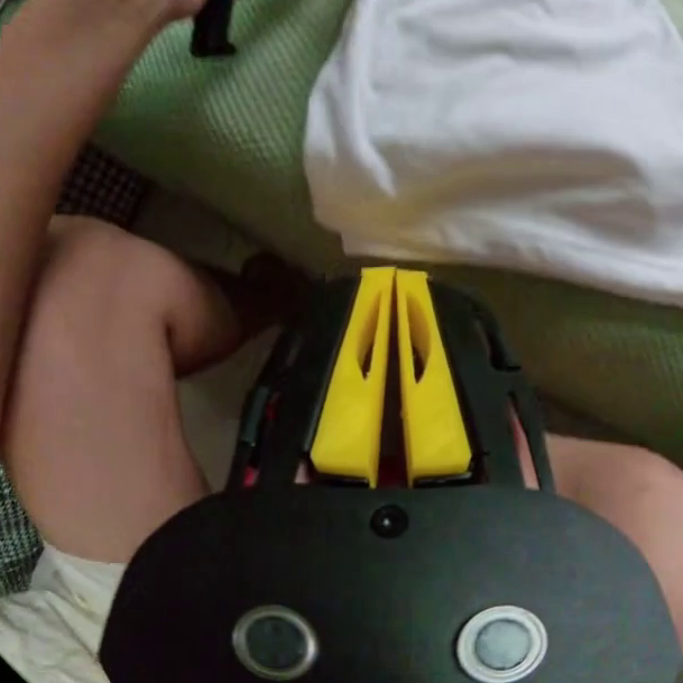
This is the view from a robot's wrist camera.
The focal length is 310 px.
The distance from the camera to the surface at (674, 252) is 0.123 m.
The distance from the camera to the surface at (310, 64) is 0.153 m.
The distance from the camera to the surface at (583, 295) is 0.153 m.
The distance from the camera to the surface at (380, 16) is 0.134 m.
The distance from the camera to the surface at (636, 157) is 0.109 m.
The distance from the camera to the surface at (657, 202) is 0.118 m.
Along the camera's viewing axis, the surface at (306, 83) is 0.156 m out.
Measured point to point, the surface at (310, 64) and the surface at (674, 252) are 0.281 m apart.
